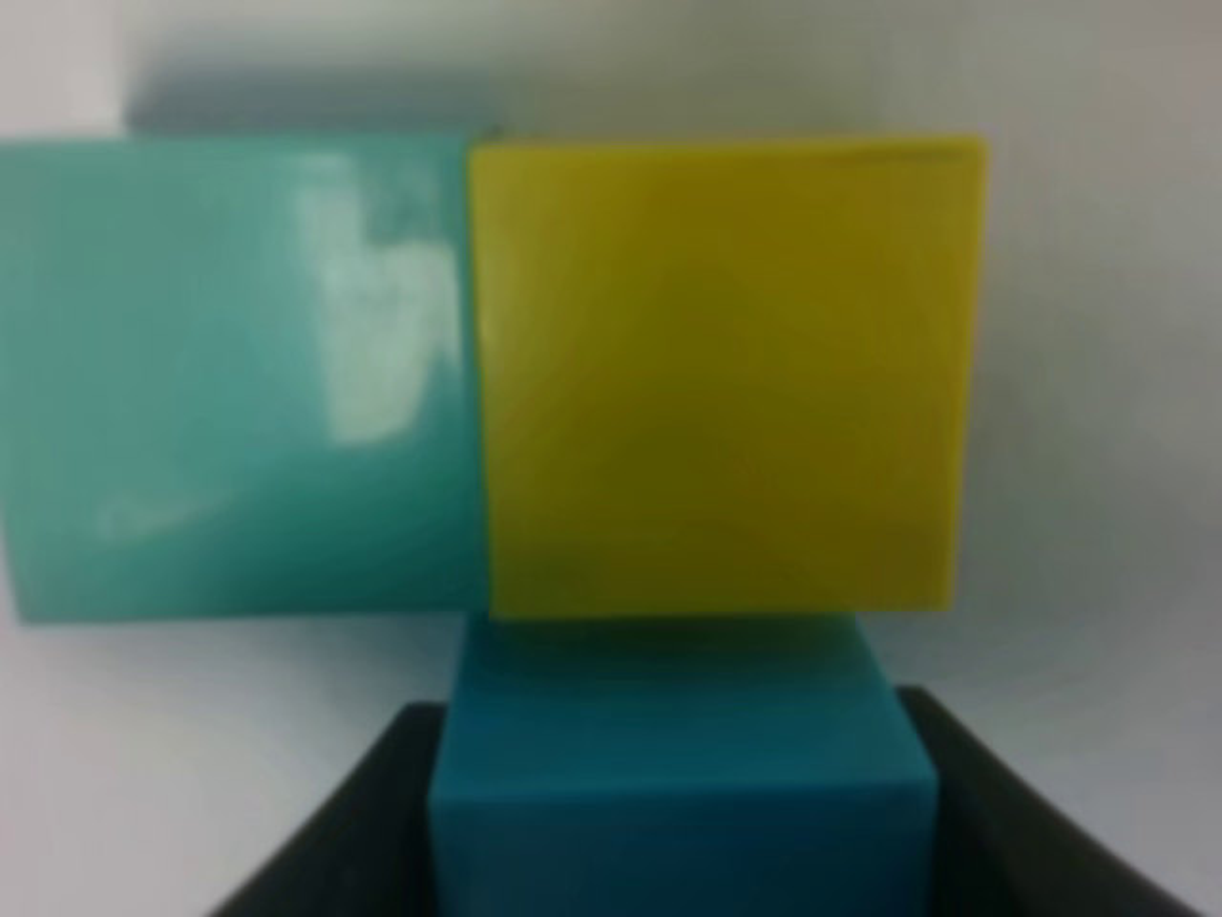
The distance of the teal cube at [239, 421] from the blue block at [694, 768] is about 5.2 centimetres.
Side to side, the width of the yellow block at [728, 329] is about 4.3 centimetres.
